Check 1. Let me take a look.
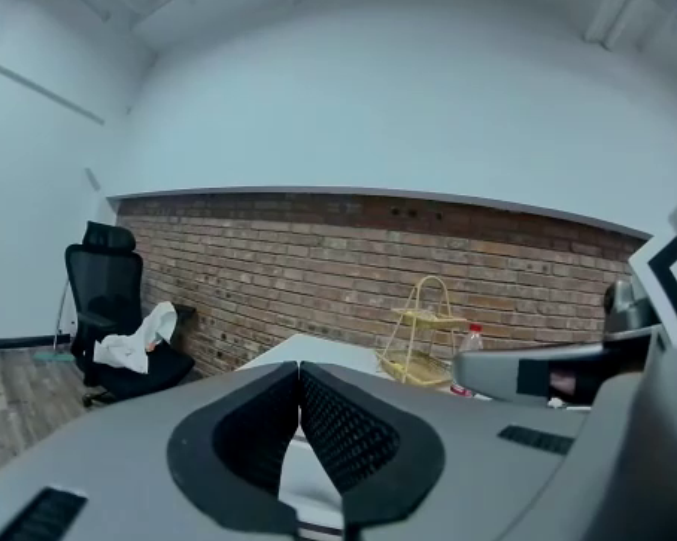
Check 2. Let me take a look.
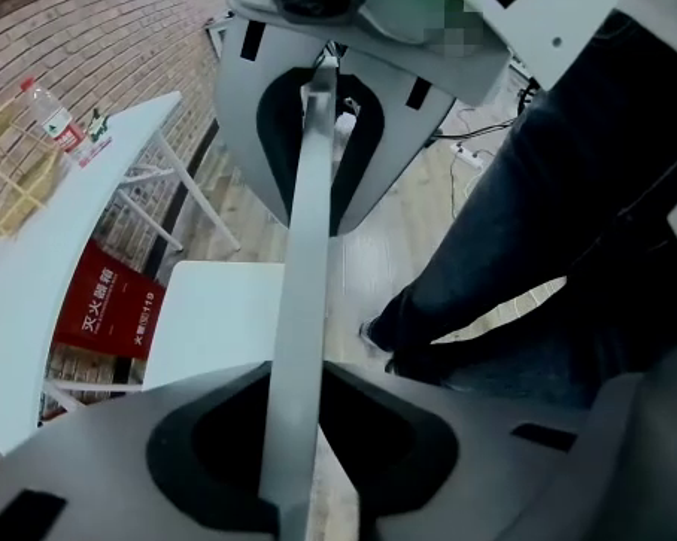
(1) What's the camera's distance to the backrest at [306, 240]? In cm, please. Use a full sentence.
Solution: From the look of it, the backrest at [306, 240] is 10 cm from the camera.
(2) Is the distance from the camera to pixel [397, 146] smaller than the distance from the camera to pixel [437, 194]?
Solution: Yes.
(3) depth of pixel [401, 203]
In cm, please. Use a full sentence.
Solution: Measured from the camera, pixel [401, 203] is 116 cm away.
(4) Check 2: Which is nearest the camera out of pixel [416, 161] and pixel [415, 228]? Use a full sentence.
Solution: Between pixel [416, 161] and pixel [415, 228], the one closer to the camera is pixel [415, 228].
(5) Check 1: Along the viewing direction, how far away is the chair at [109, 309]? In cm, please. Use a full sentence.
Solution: The distance from the camera to the chair at [109, 309] is 85 cm.
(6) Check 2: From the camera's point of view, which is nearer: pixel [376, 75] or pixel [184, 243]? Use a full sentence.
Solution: Between pixel [376, 75] and pixel [184, 243], the one more in the foreground is pixel [376, 75].
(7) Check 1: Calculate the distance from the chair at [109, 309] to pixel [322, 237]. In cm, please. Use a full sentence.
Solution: Measured point to point, the chair at [109, 309] and pixel [322, 237] are 124 cm apart.
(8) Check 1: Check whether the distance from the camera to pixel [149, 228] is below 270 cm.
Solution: Yes.
